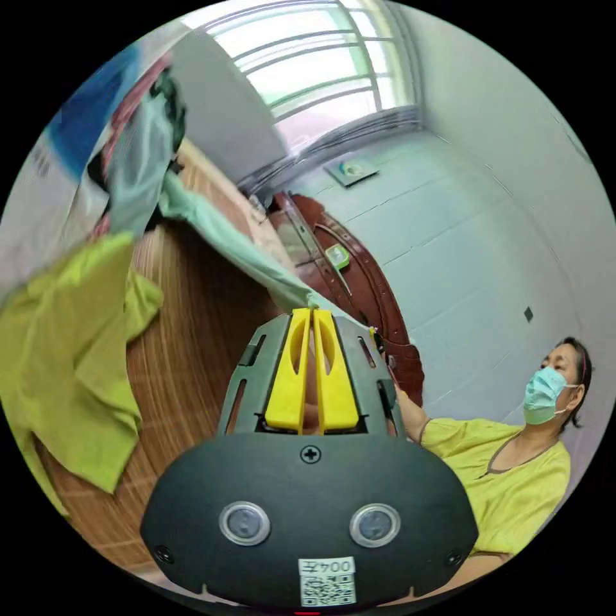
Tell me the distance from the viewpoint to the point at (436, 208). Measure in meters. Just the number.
1.73
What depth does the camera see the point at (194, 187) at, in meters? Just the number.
0.70
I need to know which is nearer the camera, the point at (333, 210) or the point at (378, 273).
point at (378, 273)
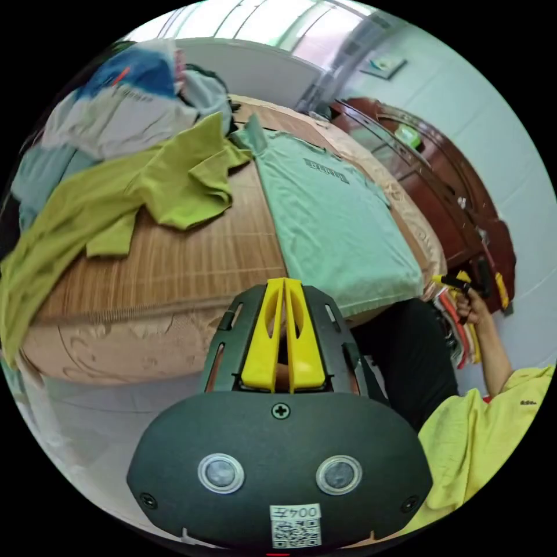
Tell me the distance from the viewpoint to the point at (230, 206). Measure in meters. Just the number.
0.34
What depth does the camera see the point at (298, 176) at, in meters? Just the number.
0.45
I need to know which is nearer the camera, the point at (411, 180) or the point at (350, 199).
point at (350, 199)
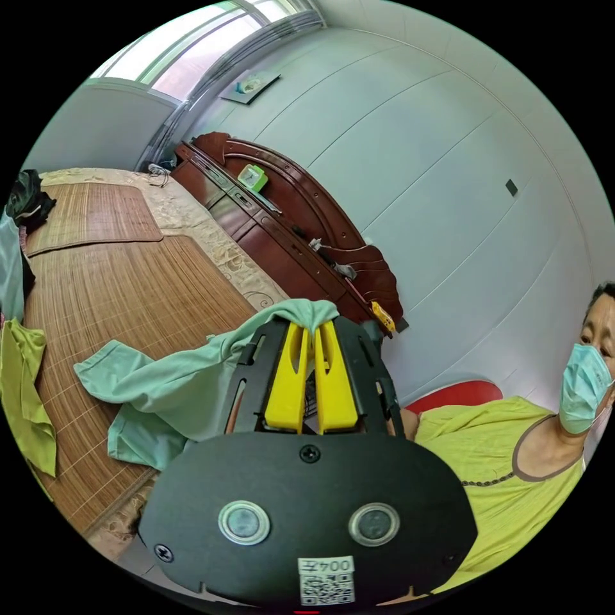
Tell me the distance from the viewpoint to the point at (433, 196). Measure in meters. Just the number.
1.16
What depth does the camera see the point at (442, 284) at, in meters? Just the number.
1.31
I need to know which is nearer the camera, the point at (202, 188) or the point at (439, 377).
point at (202, 188)
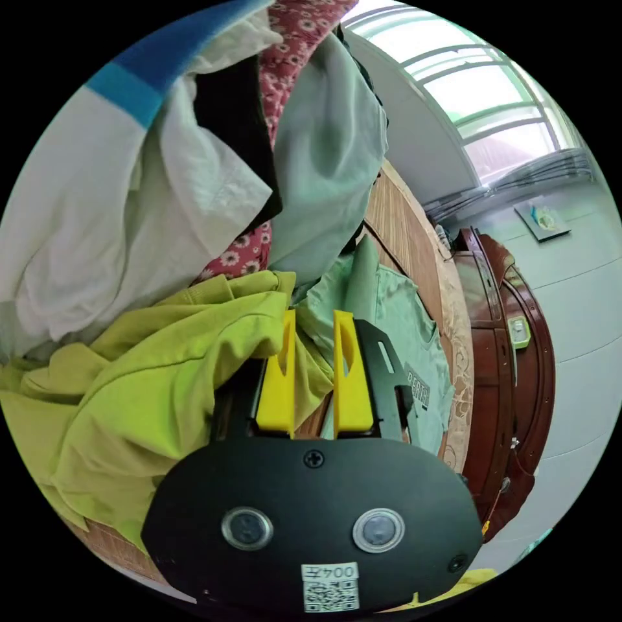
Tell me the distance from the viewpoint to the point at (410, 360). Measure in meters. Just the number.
0.44
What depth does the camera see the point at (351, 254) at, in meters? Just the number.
0.36
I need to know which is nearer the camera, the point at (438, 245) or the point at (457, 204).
point at (438, 245)
